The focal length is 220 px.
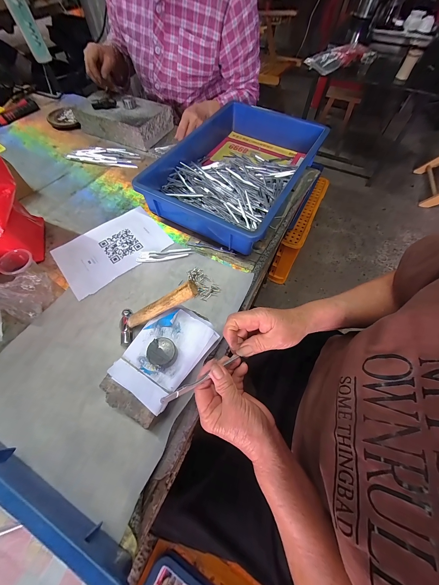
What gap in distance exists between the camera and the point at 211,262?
43.7 centimetres

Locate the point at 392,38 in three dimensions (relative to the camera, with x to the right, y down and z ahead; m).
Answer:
(0.785, -1.153, 0.995)

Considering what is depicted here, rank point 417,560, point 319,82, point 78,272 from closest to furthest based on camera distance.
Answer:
point 417,560, point 78,272, point 319,82

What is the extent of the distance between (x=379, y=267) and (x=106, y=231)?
115.6 centimetres

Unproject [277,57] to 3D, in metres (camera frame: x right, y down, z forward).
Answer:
(0.355, -1.437, 1.340)

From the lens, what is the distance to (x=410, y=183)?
1.242 metres

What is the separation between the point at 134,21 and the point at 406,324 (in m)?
0.901

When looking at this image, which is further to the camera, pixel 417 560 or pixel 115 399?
pixel 115 399

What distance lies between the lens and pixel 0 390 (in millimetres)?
317

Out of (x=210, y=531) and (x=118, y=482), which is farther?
(x=210, y=531)

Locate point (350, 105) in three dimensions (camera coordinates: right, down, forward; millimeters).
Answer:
(808, -1150, 1348)

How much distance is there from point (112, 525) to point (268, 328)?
291mm

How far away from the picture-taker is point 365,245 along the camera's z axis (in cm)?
112.0

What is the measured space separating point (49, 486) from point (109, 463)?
0.069 m

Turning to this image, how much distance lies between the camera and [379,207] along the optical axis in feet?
3.983

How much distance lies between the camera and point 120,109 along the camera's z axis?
595mm

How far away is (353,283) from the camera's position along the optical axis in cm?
100.4

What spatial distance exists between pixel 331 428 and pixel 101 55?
0.921 metres

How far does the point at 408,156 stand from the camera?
50.86 inches

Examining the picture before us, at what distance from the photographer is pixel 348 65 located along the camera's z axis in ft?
2.838

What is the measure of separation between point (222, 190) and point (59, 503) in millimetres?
555

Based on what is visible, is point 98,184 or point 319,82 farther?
point 319,82

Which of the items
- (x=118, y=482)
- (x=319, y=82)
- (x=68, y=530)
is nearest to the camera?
(x=68, y=530)
